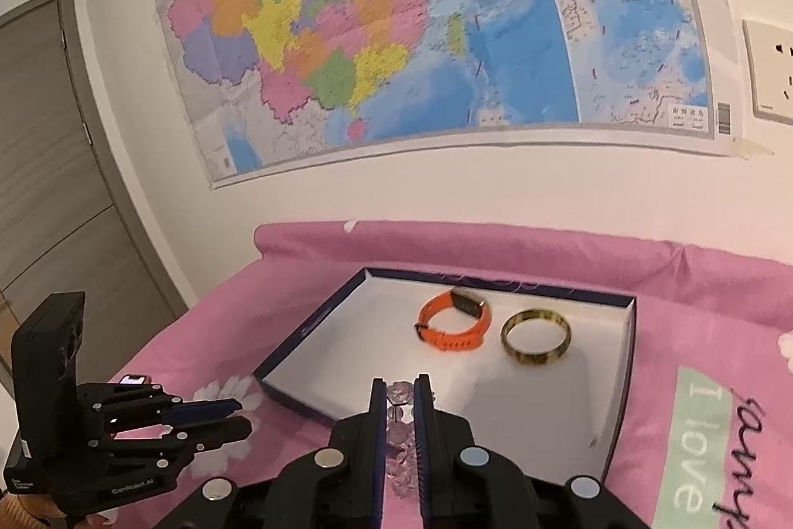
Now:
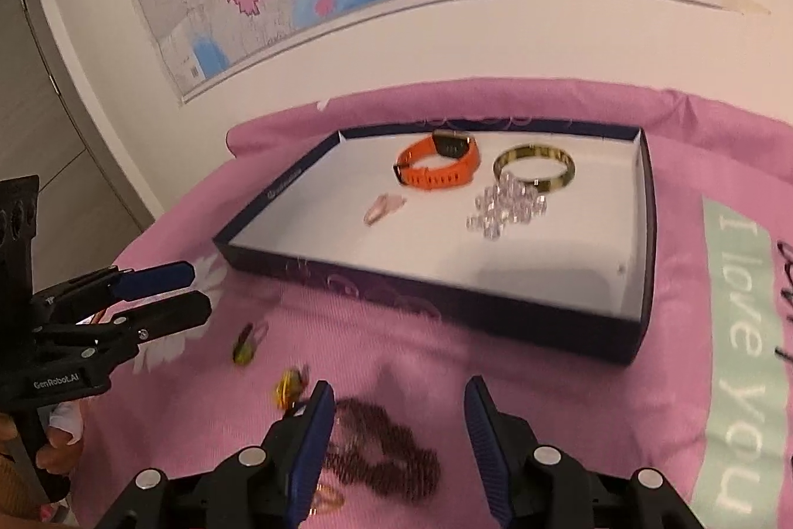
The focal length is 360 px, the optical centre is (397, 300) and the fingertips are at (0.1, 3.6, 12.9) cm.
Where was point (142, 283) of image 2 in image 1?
[192, 413]
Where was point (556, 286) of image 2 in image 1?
[537, 459]
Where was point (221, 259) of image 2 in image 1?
[257, 386]
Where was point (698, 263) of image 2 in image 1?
[661, 432]
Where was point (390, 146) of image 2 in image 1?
[412, 294]
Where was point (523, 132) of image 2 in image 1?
[530, 294]
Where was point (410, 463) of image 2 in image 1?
out of view
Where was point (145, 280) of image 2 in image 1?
[195, 411]
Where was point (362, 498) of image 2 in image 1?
out of view
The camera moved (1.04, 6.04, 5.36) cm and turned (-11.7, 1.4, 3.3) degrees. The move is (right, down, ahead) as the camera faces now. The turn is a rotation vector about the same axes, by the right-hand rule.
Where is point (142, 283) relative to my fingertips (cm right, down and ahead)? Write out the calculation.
Match in image 1: (192, 413)
Lens distortion: too large to triangulate
Depth by eye ~ 19.3 cm
Right of the camera ~ -16.8 cm
Down from the camera ~ -1.1 cm
From the fingertips = (right, down, depth) - fingertips = (-16.8, -1.1, 19.3) - (0.1, 3.6, 12.9) = (-16.9, -4.7, 6.4) cm
Would the fingertips close on that exact spot? no
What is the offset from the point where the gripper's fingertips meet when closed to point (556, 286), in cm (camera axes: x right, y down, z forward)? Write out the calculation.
Match in image 1: (537, 459)
Lens distortion: too large to triangulate
Depth by eye ~ 17.2 cm
Right of the camera ~ 8.1 cm
Down from the camera ~ -0.7 cm
From the fingertips = (right, down, depth) - fingertips = (8.1, -0.7, 17.2) - (0.1, 3.6, 12.9) = (8.0, -4.3, 4.3) cm
Would the fingertips close on that exact spot? no
